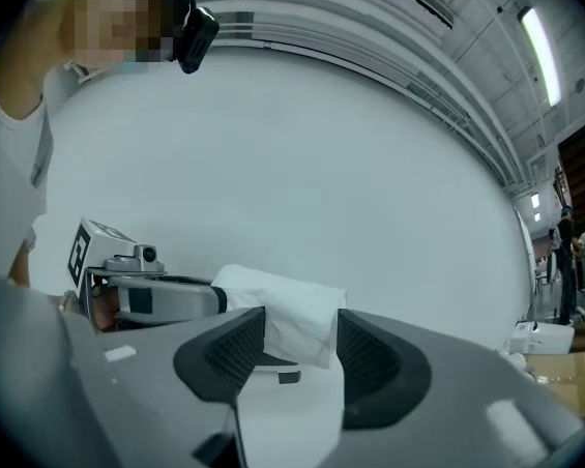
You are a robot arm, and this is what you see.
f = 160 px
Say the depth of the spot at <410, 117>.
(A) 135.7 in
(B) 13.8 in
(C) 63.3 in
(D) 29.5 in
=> D
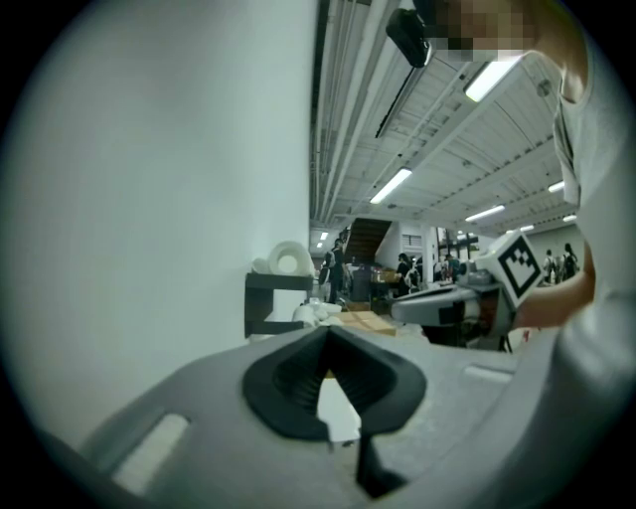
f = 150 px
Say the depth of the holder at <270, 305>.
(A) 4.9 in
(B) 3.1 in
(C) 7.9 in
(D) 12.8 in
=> D
